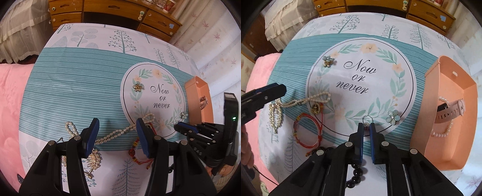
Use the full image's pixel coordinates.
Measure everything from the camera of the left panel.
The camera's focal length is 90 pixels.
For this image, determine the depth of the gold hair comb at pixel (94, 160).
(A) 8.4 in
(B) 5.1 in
B
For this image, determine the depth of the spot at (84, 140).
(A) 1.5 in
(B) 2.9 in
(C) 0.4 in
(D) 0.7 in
B
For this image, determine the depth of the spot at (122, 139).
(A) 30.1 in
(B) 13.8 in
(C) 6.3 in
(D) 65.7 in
C
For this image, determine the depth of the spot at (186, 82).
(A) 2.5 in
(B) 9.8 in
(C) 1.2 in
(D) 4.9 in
B
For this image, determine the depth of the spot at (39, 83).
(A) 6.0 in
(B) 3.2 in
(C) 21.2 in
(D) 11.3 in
A
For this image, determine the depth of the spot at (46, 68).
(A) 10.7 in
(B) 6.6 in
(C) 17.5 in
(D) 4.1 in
B
